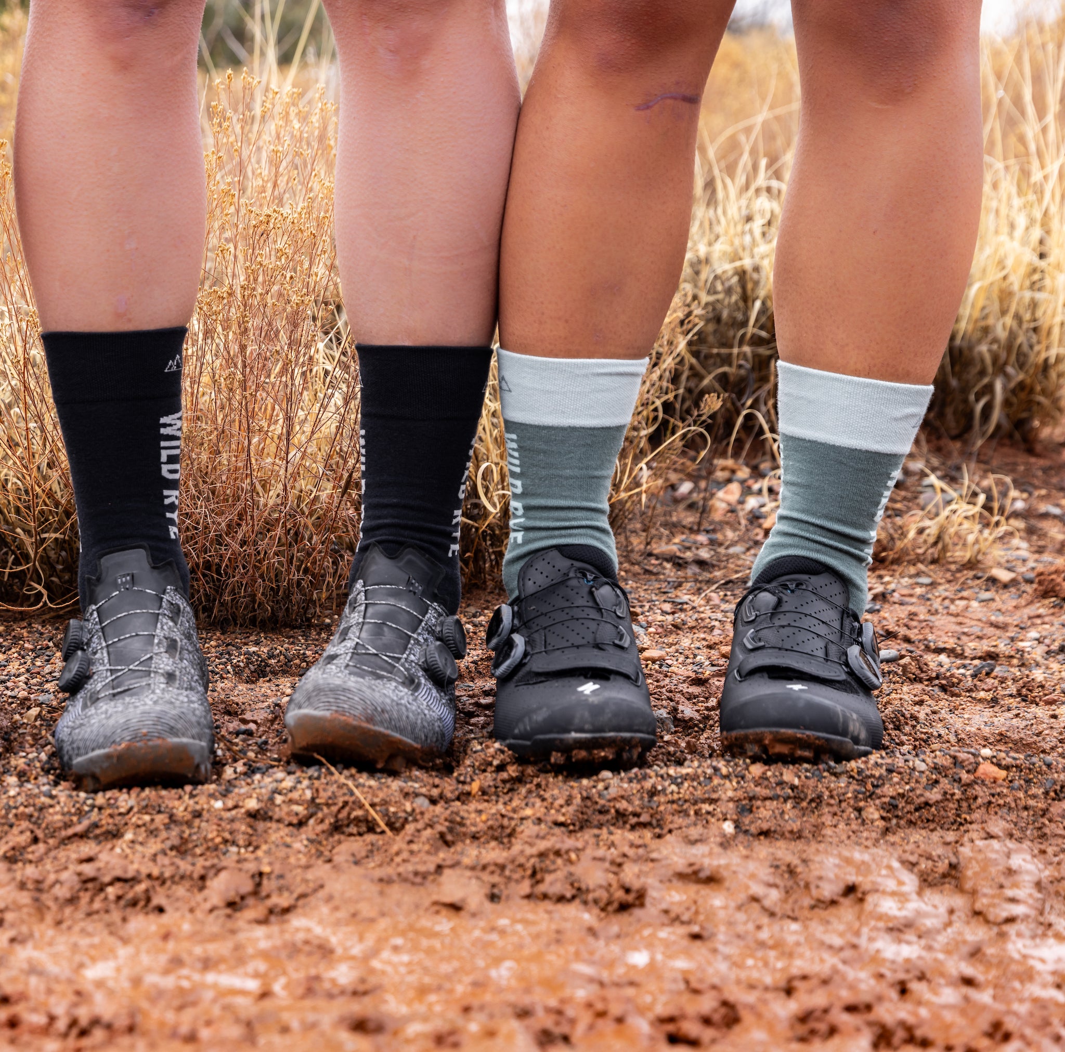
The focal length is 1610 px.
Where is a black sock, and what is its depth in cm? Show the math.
Pixel: (120, 439)
Endpoints: (86, 605), (112, 332)
Apparent size = √((112 − 86)² + (605 − 332)²) = 274 px
Actual size ≈ 16.5 cm
Depth = focal length × actual size / apparent size = 1610 × 16.5 / 274 = 97.0 cm
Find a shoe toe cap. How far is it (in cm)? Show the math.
Pixel: (376, 706)
Endpoints: (295, 691), (453, 721)
Apparent size = √((453 − 295)² + (721 − 691)²) = 161 px
Actual size ≈ 9.3 cm
Depth = focal length × actual size / apparent size = 1610 × 9.3 / 161 = 93.0 cm
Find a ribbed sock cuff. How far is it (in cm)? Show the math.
Pixel: (850, 409)
Endpoints: (777, 397), (921, 420)
Apparent size = √((921 − 777)² + (420 − 397)²) = 146 px
Actual size ≈ 9.1 cm
Depth = focal length × actual size / apparent size = 1610 × 9.1 / 146 = 100.3 cm
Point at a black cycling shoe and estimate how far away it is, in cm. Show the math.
Pixel: (568, 663)
Endpoints: (544, 553), (587, 751)
Apparent size = √((587 − 544)² + (751 − 553)²) = 203 px
Actual size ≈ 12.3 cm
Depth = focal length × actual size / apparent size = 1610 × 12.3 / 203 = 97.6 cm
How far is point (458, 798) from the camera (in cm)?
92.7
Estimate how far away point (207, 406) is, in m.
1.218
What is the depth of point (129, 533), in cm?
98.5
